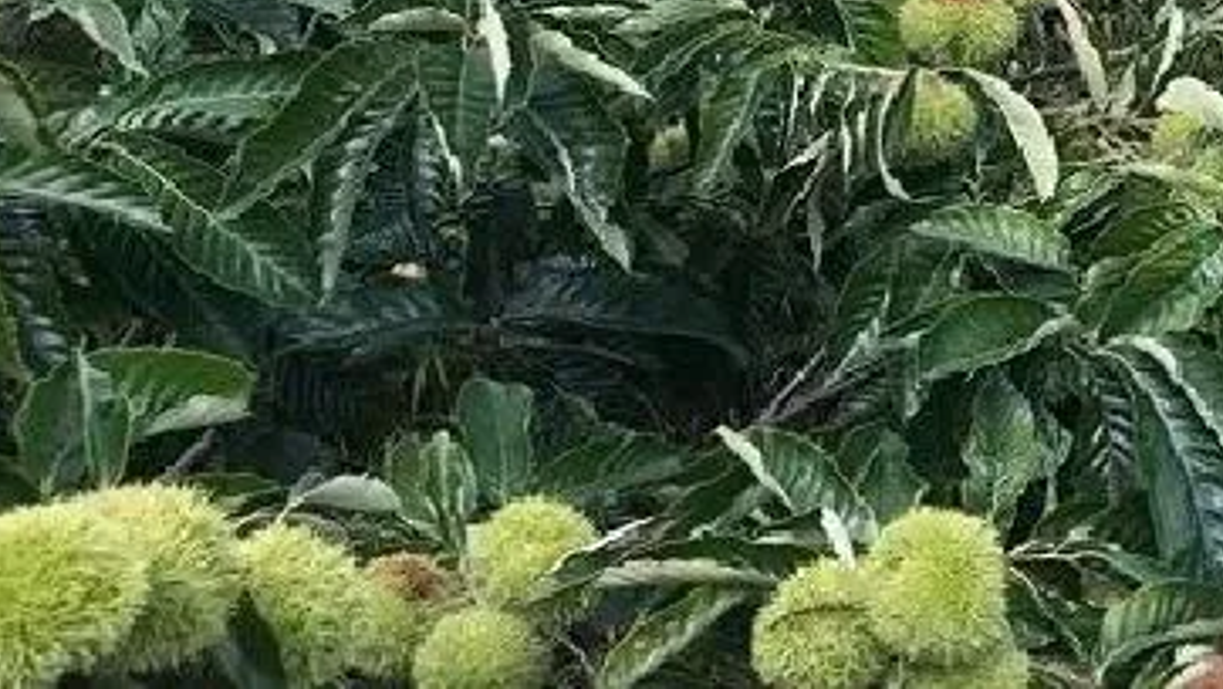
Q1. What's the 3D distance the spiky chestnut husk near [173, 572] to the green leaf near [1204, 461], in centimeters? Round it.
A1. 64 centimeters

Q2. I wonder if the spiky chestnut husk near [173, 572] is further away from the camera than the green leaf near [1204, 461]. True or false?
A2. false

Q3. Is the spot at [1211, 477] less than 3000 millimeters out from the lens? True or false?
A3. true

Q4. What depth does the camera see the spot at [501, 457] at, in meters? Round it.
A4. 1.90 meters

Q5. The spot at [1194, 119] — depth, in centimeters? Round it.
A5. 204 centimeters

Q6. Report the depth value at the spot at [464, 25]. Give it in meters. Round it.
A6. 1.92 meters

